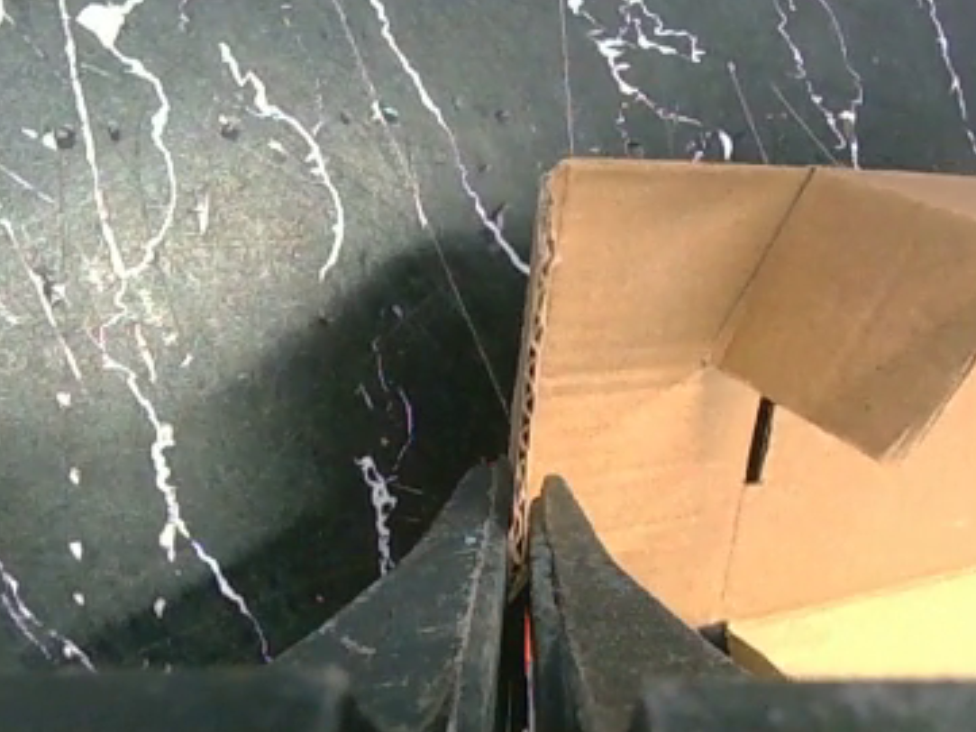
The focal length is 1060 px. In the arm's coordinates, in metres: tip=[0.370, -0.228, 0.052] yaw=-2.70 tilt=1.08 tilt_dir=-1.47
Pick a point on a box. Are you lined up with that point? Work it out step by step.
Box: pixel (896, 425)
Going straight down, the gripper lands at: (410, 498)
Offset right in the picture ≈ 0.044 m
Offset up in the picture ≈ 0.011 m
Picture right, in the arm's axes = (cos(yaw), sin(yaw)) = (cos(-2.70), sin(-2.70)) = (-0.904, -0.427)
Picture up, in the arm's axes = (-sin(yaw), cos(yaw)) = (0.427, -0.904)
Move = offset right · picture right + offset up · picture up = 0.044 · (-0.904, -0.427) + 0.011 · (0.427, -0.904) = (-0.035, -0.029) m
Target = tip + move = (0.370, -0.228) + (-0.035, -0.029) = (0.335, -0.257) m
Distance to move = √((-0.035)² + (-0.029)²) = 0.045 m
Lined up (within 0.02 m)? 0.045 ≥ 0.02, so no
